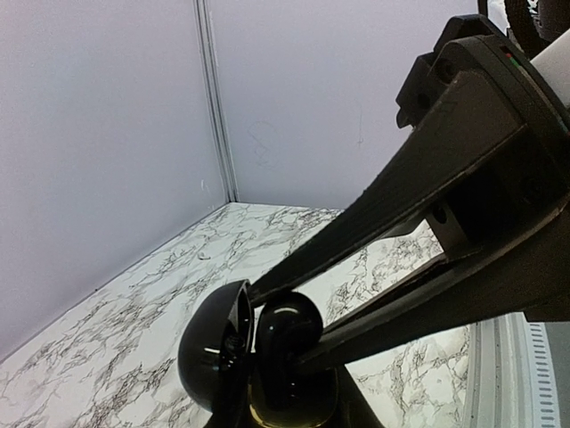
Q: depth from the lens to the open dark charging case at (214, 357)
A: It's 7.8 centimetres away.
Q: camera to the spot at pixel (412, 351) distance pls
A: Depth: 34.4 centimetres.
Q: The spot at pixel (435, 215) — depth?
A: Looks like 10.8 centimetres.
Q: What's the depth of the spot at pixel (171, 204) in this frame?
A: Roughly 79.0 centimetres.
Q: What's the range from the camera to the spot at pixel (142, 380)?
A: Roughly 34.7 centimetres.
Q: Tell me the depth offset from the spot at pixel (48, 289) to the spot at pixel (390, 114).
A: Depth difference is 20.2 centimetres.
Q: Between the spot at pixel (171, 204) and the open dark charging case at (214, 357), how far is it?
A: Looks like 78.0 centimetres.
